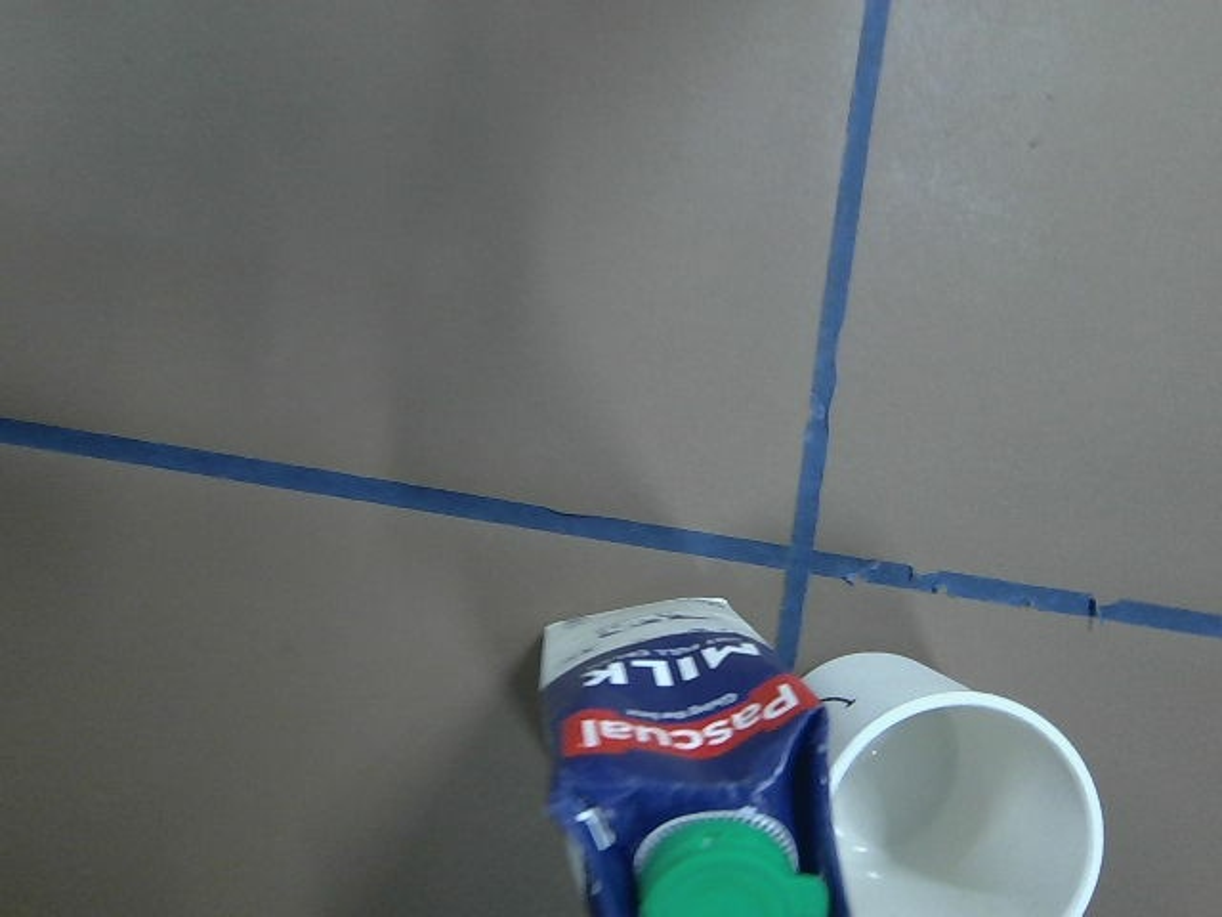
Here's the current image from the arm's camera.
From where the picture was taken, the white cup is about 34.2 cm away.
